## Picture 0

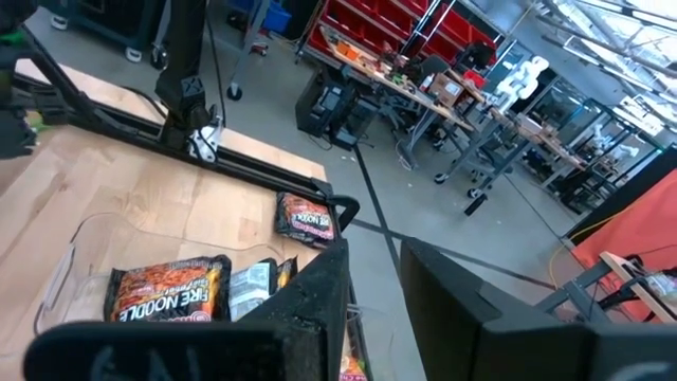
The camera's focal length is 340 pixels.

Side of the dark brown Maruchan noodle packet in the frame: left.
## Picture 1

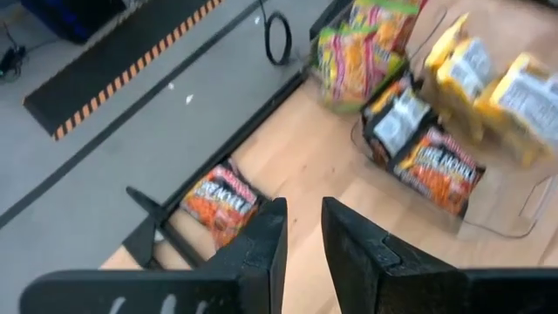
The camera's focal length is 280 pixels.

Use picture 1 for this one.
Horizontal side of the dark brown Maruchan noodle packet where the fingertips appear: left
